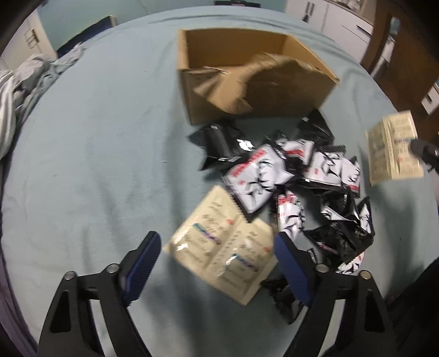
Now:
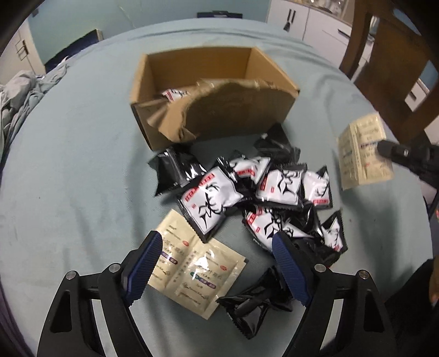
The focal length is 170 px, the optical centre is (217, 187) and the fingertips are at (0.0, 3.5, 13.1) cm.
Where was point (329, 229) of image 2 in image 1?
[360, 215]
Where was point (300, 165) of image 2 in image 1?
[341, 148]
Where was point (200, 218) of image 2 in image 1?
[248, 195]
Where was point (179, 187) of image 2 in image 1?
[227, 162]
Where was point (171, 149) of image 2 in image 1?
[218, 123]
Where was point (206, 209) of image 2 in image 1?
[257, 186]
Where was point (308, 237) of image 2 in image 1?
[344, 220]
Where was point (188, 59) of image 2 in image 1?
[225, 38]
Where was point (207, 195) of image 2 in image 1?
[259, 171]
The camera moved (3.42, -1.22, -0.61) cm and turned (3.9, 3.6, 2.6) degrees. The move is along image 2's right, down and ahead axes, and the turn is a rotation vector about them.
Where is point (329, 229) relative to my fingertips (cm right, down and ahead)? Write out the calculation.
Same point in image 1: (360, 215)
Lens distortion: too large to triangulate
Depth by eye ≈ 15.9 cm
Right of the camera ≈ 12.8 cm
Down from the camera ≈ 4.8 cm
From the fingertips = (right, down, depth) − fingertips = (12.8, 4.8, 15.9) − (0.0, 3.5, 13.1) = (12.8, 1.3, 2.8) cm
Would closing now pinch that exact spot? no
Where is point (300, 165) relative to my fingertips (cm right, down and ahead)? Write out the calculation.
Same point in image 1: (341, 148)
Lens distortion: too large to triangulate
Depth by eye ≈ 16.2 cm
Right of the camera ≈ 8.7 cm
Down from the camera ≈ -2.3 cm
From the fingertips = (right, down, depth) − fingertips = (8.7, -2.3, 16.2) − (0.0, 3.5, 13.1) = (8.7, -5.8, 3.1) cm
Would closing now pinch that exact spot? no
